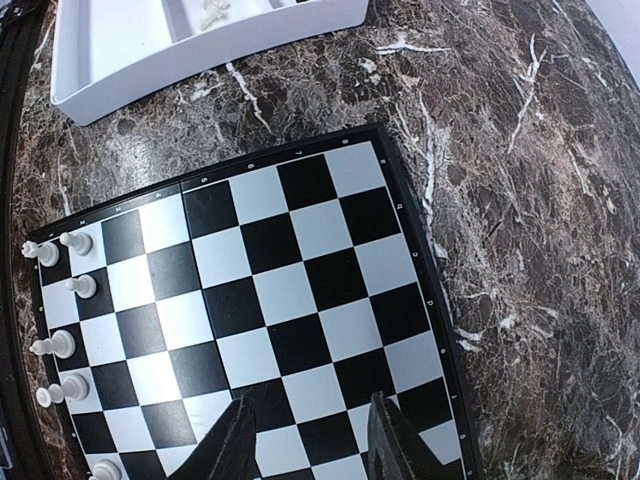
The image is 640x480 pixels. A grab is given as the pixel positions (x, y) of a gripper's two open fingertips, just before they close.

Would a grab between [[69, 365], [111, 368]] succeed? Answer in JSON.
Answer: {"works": false, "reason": "misses"}

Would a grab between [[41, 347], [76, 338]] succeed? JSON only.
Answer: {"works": true}

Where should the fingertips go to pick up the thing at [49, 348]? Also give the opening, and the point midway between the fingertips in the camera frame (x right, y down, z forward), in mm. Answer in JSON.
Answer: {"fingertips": [[35, 335], [85, 349]], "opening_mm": 48, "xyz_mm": [-170, 68, 181]}

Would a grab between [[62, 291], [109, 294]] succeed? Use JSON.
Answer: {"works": true}

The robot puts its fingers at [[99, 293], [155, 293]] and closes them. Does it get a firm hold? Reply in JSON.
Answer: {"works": false, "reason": "misses"}

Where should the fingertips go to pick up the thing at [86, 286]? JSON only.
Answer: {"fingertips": [[65, 277], [106, 290]]}

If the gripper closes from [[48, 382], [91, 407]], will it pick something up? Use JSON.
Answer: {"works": true}

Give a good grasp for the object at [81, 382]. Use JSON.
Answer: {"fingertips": [[63, 364], [81, 411]]}

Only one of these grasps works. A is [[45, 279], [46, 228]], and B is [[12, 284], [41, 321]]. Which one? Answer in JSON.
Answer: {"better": "A", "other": "misses"}

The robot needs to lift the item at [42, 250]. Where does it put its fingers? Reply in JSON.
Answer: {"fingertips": [[43, 279], [52, 230]]}

